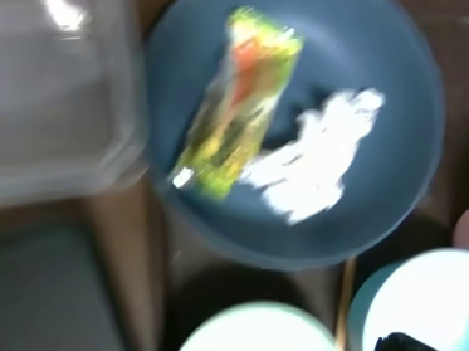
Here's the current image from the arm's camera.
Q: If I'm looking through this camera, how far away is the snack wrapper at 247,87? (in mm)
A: Roughly 285 mm
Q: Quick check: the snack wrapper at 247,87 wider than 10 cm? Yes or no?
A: No
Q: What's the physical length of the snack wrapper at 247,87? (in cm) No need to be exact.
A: Roughly 13 cm
